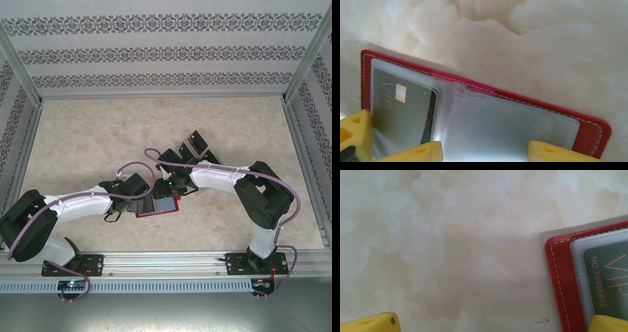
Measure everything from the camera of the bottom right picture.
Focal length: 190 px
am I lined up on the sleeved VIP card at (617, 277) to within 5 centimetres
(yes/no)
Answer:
no
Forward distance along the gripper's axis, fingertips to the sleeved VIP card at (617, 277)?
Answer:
0.4 inches or so.
